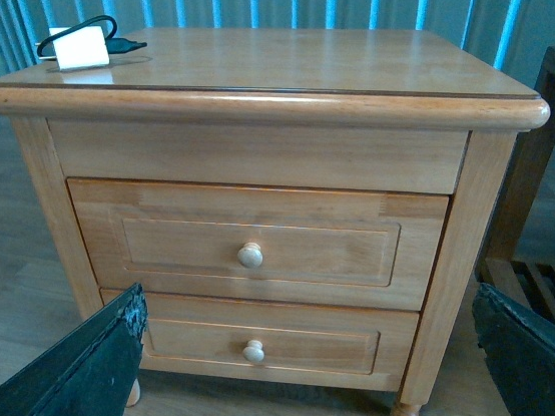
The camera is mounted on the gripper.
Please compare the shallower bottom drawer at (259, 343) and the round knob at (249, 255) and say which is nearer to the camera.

the round knob

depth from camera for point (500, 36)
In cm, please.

About 138.2 cm from the camera.

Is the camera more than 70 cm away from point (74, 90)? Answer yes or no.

No.

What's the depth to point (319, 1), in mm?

The depth is 1460 mm.

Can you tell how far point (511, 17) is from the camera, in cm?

Somewhere near 136.2 cm.

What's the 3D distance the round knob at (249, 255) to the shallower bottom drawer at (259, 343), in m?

Looks like 0.154 m.

